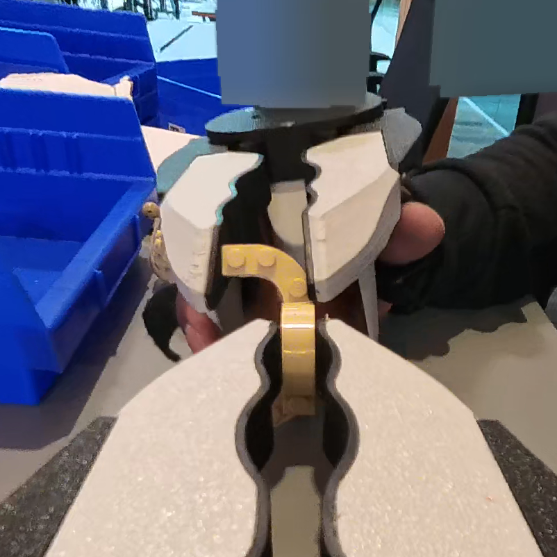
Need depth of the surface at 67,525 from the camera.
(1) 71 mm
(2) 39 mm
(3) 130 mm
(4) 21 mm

1

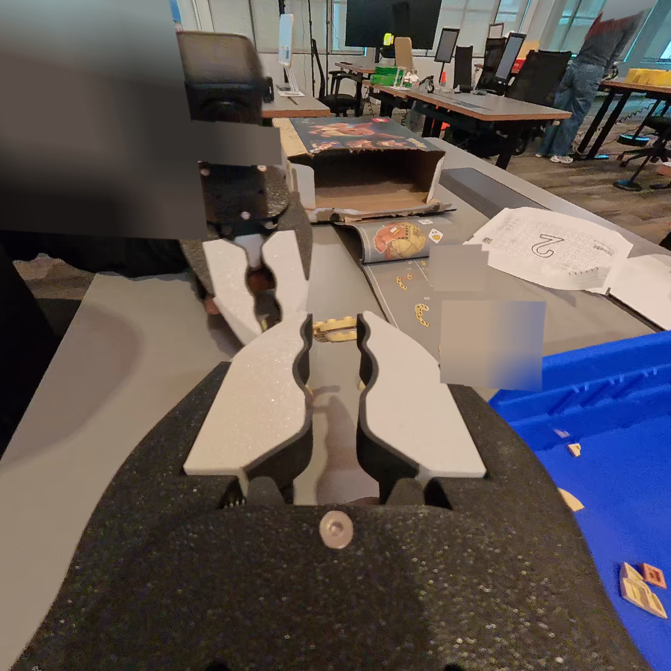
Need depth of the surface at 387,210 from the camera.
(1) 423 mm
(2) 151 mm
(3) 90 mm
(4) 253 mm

1

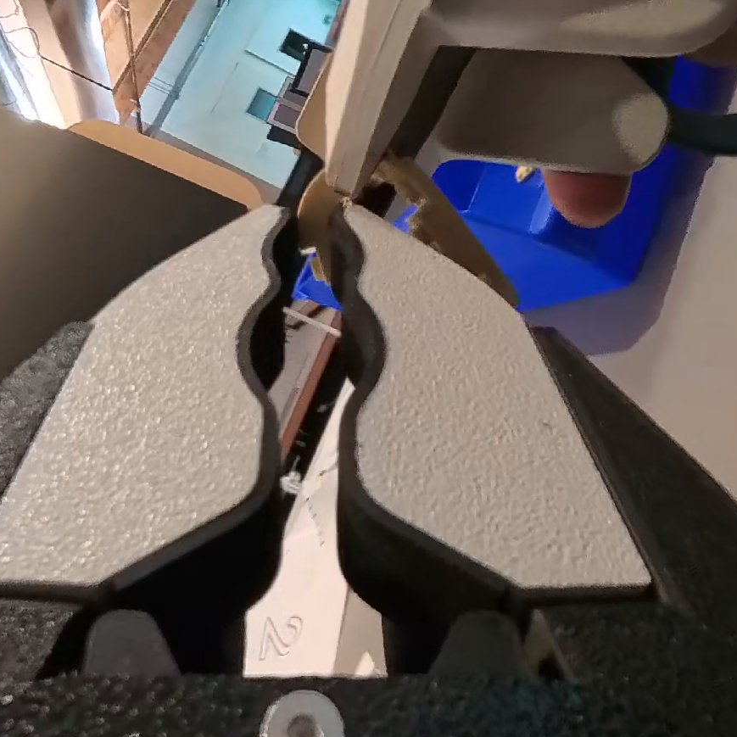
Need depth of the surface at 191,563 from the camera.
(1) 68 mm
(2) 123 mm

1

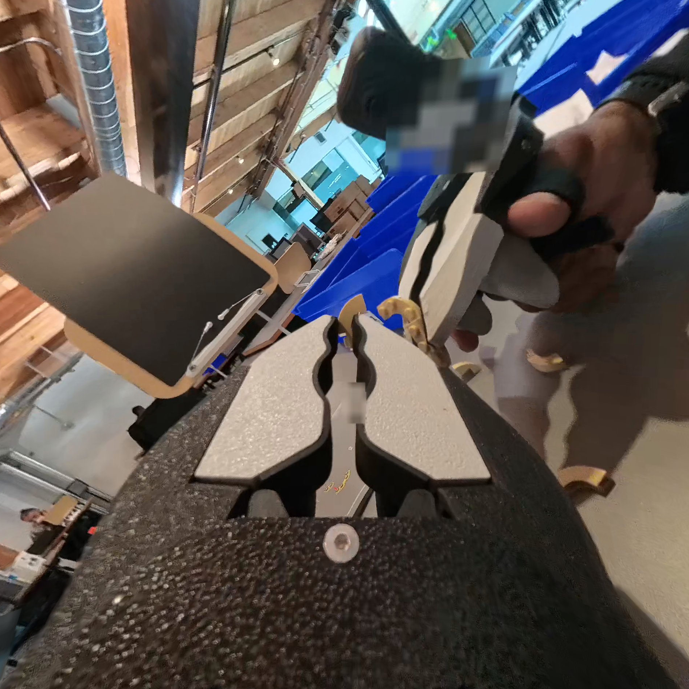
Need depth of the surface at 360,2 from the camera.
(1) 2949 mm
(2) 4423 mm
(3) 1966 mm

2

